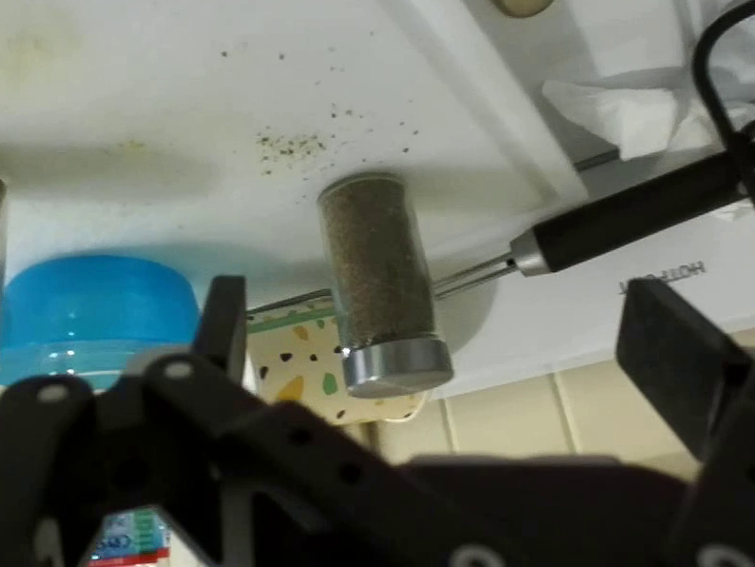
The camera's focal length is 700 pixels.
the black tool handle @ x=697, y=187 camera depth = 34 cm
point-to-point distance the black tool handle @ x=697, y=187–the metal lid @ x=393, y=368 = 19 cm
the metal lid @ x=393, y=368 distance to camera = 27 cm
